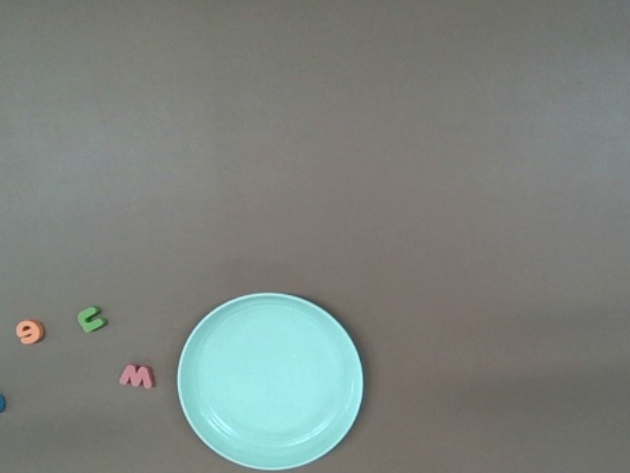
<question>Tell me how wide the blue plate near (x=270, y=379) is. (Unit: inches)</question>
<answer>7.8 in, roughly.</answer>
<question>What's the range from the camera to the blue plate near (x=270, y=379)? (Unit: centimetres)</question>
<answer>Roughly 59.0 cm from the viewpoint.</answer>
